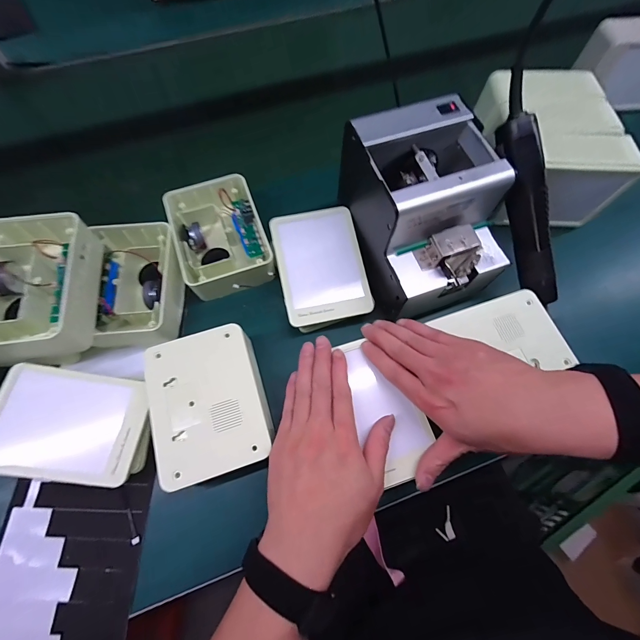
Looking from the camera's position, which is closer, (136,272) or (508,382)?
(508,382)

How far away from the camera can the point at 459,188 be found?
287 millimetres

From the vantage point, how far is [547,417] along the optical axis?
22.2 cm

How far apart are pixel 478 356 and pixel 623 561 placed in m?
0.893

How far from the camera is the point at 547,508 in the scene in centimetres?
70.1

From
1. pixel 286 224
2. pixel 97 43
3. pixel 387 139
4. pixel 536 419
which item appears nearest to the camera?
pixel 536 419

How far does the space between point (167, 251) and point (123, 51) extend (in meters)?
0.498

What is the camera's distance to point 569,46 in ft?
1.610

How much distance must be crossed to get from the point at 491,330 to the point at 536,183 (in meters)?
0.157

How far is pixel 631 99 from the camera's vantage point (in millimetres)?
512

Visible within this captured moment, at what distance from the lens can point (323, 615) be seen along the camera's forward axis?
34.3 centimetres

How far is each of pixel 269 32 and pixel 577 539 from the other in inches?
51.57

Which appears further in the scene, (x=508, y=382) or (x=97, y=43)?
(x=97, y=43)

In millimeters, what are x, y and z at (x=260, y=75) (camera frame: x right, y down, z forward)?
(-127, -518, 674)

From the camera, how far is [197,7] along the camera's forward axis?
0.588 meters

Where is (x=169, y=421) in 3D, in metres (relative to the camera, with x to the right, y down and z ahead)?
(-0.142, 0.096, 0.299)

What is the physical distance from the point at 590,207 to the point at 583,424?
0.349 m

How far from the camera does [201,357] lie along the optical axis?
1.067 feet

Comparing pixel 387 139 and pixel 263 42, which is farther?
pixel 263 42

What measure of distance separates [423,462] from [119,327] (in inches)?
15.00

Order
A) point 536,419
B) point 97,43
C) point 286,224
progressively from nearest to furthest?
point 536,419, point 286,224, point 97,43

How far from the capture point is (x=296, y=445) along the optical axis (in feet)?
0.882

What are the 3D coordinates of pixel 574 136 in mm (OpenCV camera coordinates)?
(324, -233, 405)
